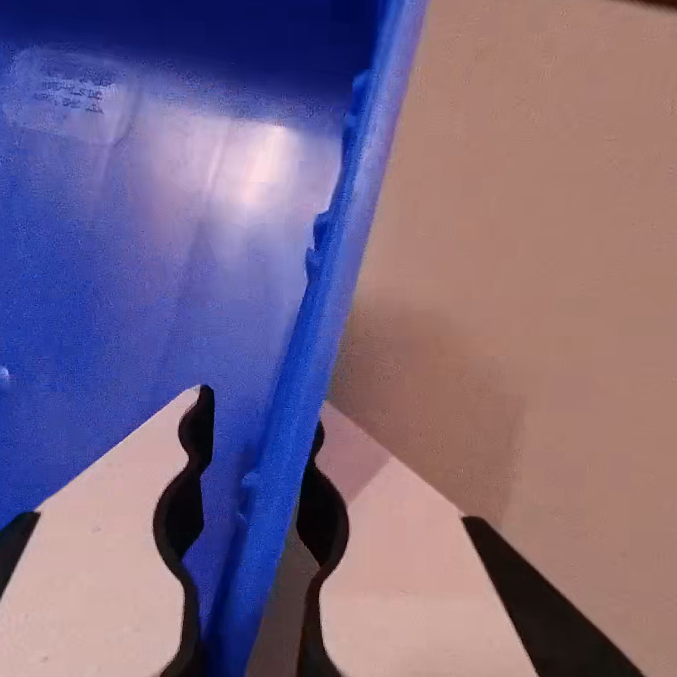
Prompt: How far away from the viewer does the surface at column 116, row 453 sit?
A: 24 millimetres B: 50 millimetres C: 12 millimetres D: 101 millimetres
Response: D

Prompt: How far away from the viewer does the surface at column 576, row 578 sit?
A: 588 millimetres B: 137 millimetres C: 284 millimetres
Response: C

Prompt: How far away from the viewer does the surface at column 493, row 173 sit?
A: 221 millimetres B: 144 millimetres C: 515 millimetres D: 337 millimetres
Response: D

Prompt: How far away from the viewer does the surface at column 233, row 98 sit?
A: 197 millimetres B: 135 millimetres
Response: A

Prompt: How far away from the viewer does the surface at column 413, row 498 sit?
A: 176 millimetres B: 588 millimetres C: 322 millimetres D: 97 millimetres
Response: D

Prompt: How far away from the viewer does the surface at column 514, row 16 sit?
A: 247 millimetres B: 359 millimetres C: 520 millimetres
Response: B

